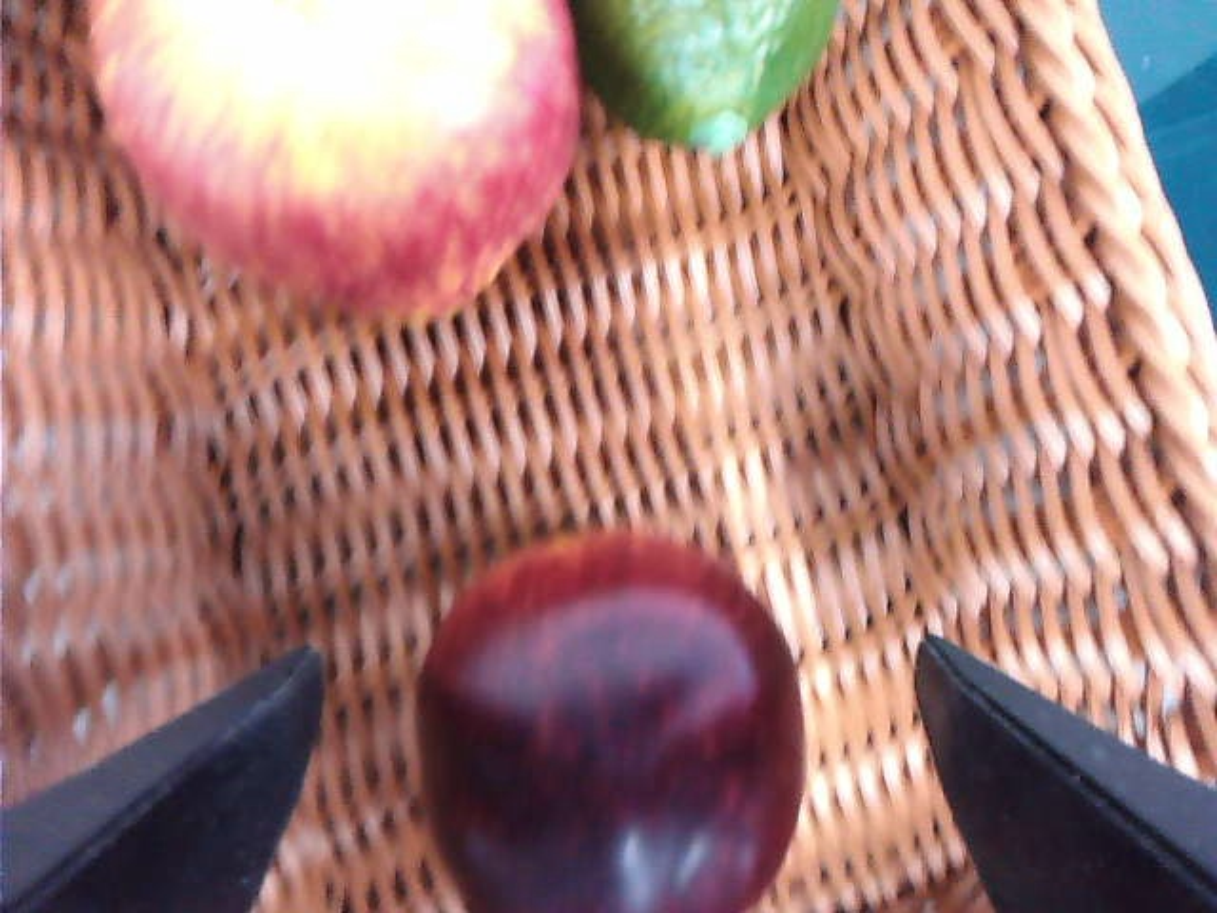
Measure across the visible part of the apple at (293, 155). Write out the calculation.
Real span ≈ 6.2 cm
Endpoints: (128, 155), (571, 155)
Span in pixels = 571 − 128 = 443 px
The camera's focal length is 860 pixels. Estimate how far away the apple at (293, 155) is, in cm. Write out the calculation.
Distance = focal length × real span ÷ span in pixels = 860 × 6.2 ÷ 443 = 12.0 cm
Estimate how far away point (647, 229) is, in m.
0.178
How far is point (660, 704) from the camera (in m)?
0.114
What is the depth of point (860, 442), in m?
0.177
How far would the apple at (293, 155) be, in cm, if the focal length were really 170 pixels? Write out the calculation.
Distance = focal length × real span ÷ span in pixels = 170 × 6.2 ÷ 443 = 2.4 cm
